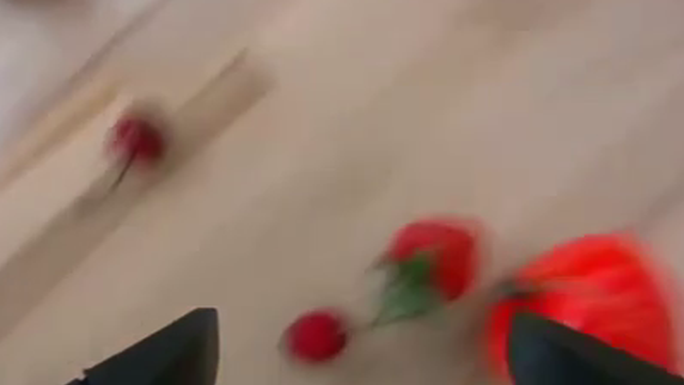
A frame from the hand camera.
**Find the distance between the small red cherry located at column 315, row 339 and the camera.**
About 21.2 centimetres

**What would it take, sideways and vertically, for the arm to point at the small red cherry located at column 315, row 339?**
Left by 1.0 centimetres; down by 5.4 centimetres

